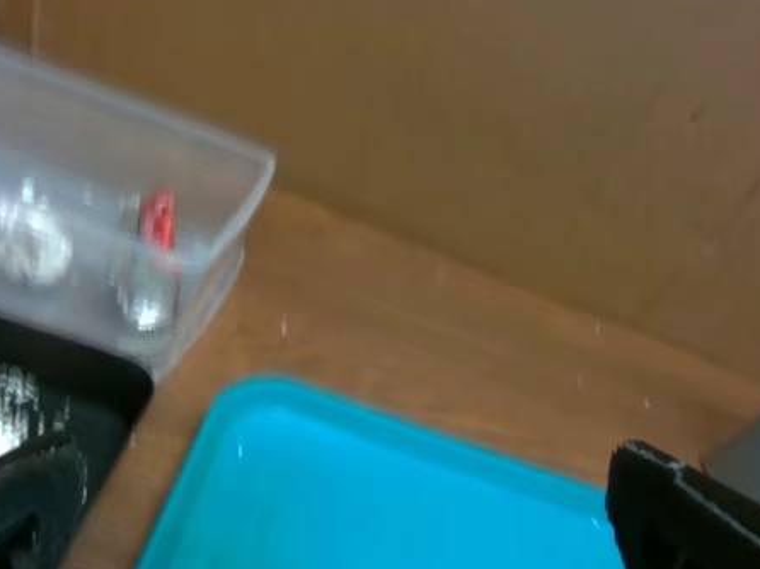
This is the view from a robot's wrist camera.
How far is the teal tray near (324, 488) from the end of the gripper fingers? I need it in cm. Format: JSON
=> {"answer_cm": 26.6}
